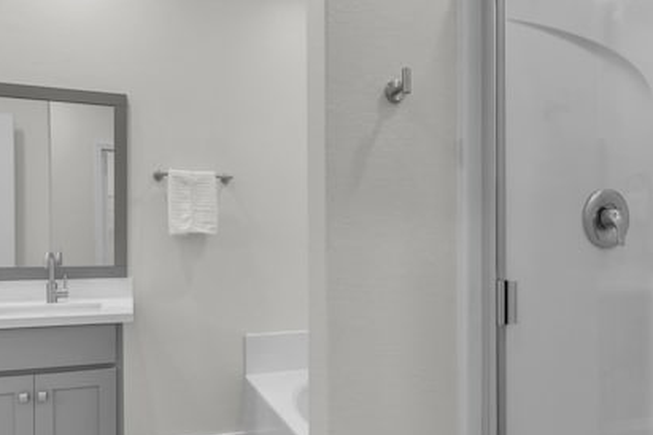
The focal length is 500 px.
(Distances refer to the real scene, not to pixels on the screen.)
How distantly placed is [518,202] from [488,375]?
1.20ft

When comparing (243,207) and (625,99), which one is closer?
(625,99)

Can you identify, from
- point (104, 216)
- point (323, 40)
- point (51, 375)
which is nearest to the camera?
point (323, 40)

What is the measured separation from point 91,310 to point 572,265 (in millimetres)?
1841

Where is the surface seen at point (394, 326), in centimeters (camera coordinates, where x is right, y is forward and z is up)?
(14, 106, -23)

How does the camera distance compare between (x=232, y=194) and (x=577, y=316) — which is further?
(x=232, y=194)

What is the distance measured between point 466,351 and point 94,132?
6.82ft

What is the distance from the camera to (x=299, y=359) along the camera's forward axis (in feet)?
8.83

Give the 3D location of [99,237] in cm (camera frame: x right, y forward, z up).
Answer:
(-110, 239, -10)

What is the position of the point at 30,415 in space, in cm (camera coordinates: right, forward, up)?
(-110, 178, -74)

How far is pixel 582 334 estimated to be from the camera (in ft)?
3.50

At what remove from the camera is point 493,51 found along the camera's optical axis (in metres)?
1.09

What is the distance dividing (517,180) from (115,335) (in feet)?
5.21

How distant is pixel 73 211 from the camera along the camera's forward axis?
92.6 inches

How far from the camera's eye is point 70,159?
93.6 inches

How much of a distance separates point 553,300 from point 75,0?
97.4 inches

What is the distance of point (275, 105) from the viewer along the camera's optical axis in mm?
2764

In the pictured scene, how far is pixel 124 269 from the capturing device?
95.2 inches

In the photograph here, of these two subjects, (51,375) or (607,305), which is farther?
(51,375)

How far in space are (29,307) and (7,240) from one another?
36 cm

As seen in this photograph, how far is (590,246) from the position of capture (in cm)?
108

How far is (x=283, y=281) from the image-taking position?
8.94ft

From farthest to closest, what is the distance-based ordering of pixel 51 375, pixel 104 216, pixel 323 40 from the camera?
1. pixel 104 216
2. pixel 51 375
3. pixel 323 40
